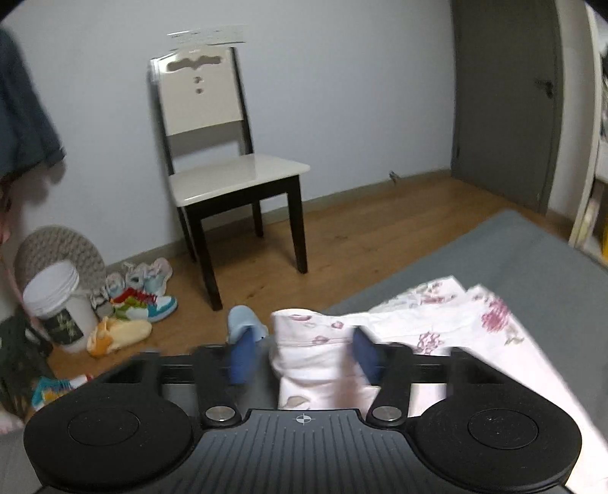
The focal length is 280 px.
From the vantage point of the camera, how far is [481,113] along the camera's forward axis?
1.579 m

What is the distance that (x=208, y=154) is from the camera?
1.100 meters

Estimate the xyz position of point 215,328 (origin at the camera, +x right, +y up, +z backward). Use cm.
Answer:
(-28.3, -20.9, -86.1)

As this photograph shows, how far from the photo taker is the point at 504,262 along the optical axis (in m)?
0.290

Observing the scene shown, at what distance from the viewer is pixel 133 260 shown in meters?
1.144

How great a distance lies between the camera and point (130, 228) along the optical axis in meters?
1.089

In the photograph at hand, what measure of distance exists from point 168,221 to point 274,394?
1196mm

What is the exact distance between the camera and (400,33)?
1.260 metres

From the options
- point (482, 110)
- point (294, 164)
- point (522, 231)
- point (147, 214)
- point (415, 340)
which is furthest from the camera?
point (482, 110)

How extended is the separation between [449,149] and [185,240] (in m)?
2.034

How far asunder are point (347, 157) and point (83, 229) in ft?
4.596

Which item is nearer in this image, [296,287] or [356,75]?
[296,287]

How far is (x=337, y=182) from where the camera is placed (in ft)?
5.096

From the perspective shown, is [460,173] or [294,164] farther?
[460,173]

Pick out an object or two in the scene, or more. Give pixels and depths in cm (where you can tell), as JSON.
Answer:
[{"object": "wooden floor", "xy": [342, 236], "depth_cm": 128.0}, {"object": "white lidded tub", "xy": [57, 300]}]

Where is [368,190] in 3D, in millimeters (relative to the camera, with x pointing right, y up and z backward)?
(402, 446, -1682)

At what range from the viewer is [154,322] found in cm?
88.4

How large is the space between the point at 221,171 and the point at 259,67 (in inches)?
23.16
